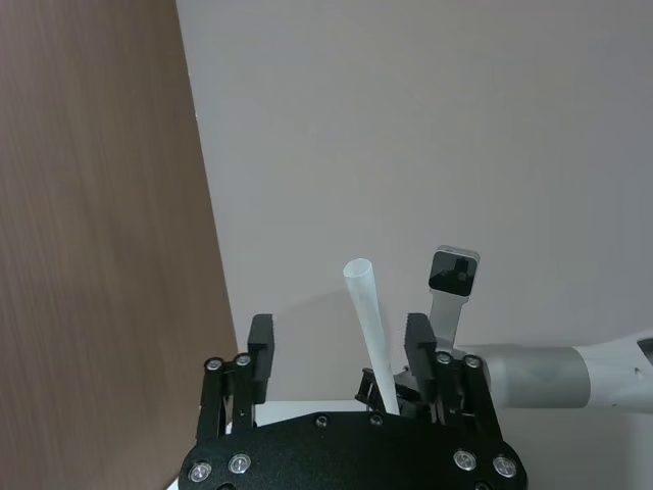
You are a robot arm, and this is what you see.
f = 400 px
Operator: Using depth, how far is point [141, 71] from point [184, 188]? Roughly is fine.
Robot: Around 8in, point to point.
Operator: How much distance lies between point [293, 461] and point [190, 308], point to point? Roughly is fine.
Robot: Around 27in.
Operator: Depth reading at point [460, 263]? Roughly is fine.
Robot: I'd estimate 15in.
